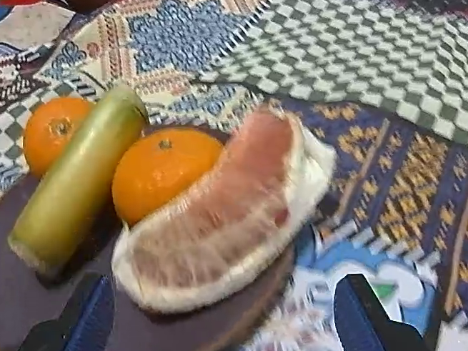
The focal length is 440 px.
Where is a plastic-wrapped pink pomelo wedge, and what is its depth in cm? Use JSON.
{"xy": [207, 242], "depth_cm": 20.0}
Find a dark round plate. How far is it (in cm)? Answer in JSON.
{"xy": [148, 349], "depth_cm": 19.1}
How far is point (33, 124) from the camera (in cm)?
26.9
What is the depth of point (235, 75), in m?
0.376
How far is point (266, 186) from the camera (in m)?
0.207
